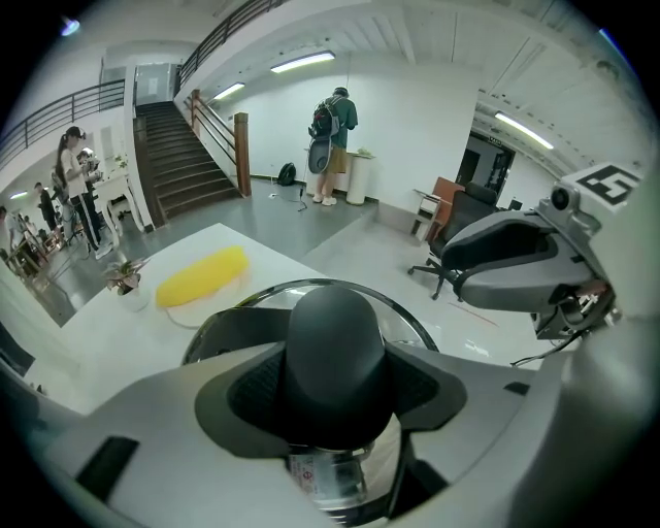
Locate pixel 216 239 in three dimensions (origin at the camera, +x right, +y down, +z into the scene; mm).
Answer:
(-292, -68, 336)

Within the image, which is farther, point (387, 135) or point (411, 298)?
point (387, 135)

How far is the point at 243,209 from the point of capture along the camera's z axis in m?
1.798

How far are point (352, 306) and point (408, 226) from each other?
2.619 metres

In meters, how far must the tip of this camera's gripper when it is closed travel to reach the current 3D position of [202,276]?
0.227

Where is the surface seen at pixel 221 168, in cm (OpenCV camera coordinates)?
(-195.0, -172.7, 212.3)

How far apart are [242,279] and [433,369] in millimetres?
281

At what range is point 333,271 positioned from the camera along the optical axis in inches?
58.13

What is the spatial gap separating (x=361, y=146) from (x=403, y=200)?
1131 mm

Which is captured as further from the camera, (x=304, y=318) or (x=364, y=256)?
(x=364, y=256)

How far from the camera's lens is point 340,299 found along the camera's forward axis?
0.116 m

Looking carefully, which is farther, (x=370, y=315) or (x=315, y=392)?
(x=370, y=315)

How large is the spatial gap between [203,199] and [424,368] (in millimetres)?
2764

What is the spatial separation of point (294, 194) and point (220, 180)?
1.266 metres

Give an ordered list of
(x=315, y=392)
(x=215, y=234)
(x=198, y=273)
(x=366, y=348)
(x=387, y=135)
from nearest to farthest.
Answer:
(x=315, y=392)
(x=366, y=348)
(x=198, y=273)
(x=215, y=234)
(x=387, y=135)

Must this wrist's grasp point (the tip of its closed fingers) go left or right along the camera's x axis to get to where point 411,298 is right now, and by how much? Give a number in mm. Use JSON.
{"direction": "right", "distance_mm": 723}

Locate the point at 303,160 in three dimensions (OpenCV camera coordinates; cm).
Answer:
(-57.5, -213.6, 274.1)

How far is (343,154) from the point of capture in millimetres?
1840

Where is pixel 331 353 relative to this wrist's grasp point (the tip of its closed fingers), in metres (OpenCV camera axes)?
(-0.009, 0.000, -0.021)

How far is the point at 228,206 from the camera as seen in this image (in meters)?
1.841

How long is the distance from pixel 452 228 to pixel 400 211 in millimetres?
1171

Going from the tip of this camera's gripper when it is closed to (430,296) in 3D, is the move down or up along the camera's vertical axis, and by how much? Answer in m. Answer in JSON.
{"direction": "down", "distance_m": 0.237}

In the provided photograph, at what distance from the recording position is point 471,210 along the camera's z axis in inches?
45.50

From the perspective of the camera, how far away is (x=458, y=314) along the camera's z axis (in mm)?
1225

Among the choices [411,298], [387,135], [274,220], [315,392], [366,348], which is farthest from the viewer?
[387,135]

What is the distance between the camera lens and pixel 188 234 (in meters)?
1.272

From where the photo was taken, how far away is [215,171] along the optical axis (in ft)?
6.608
